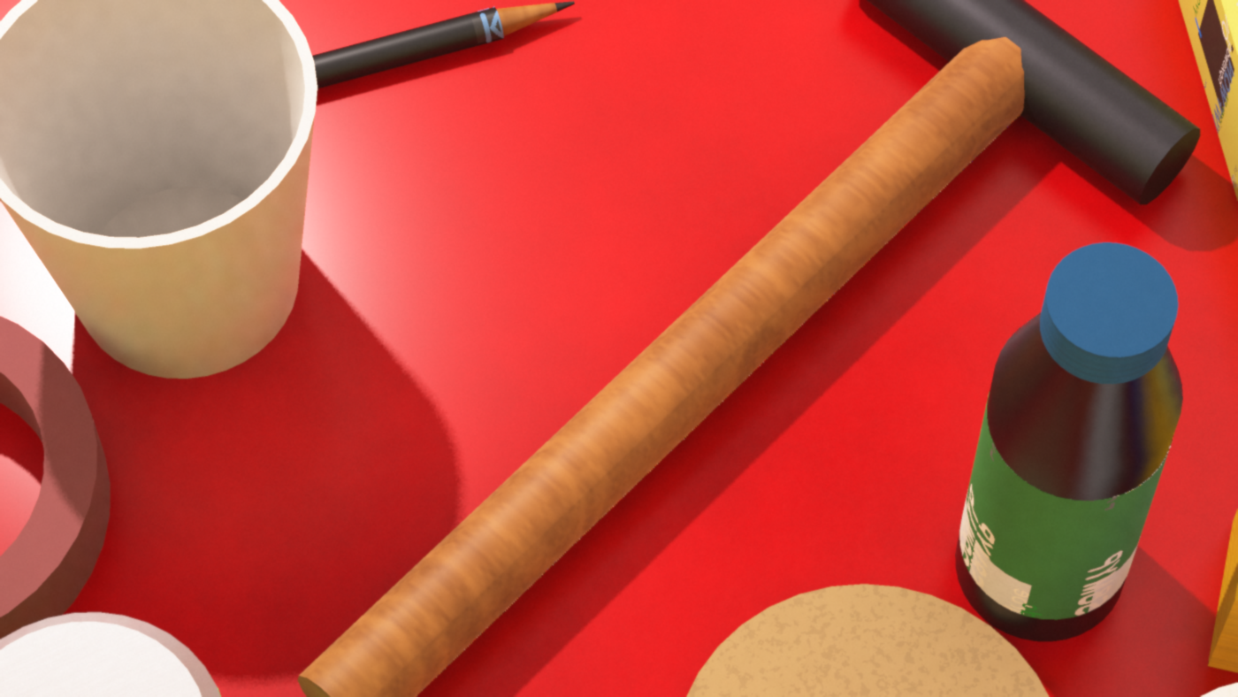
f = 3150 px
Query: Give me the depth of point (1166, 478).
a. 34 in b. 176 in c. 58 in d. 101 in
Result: a
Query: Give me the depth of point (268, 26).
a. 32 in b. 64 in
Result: a
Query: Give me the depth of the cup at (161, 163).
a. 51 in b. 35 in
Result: b
